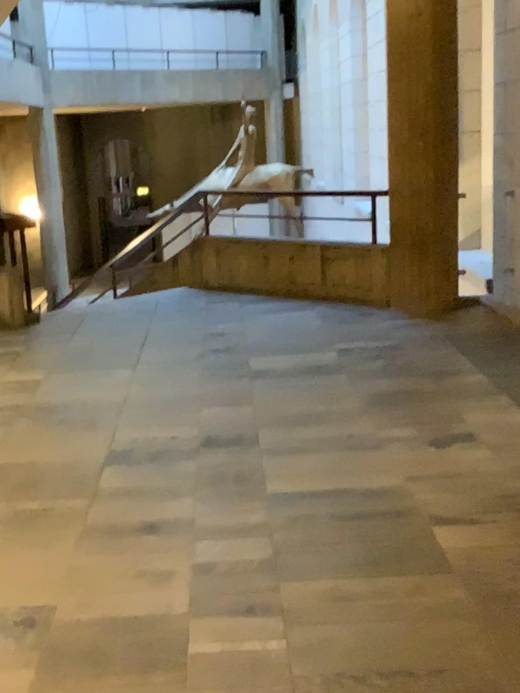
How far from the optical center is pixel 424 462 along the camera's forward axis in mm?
4556

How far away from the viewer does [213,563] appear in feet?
12.0

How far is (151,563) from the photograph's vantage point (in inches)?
144

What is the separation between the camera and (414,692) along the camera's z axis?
9.21 feet

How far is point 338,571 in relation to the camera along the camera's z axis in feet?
11.6

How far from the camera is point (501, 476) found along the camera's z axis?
4.36 m

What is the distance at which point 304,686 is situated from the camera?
2848mm
